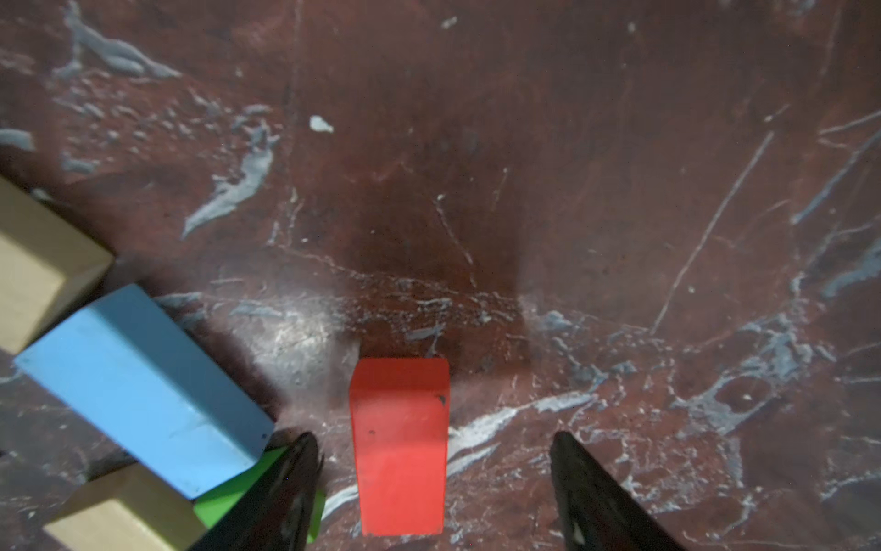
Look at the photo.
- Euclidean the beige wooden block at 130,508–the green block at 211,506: 3 centimetres.
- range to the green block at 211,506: 10 centimetres.
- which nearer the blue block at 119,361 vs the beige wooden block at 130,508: The blue block.
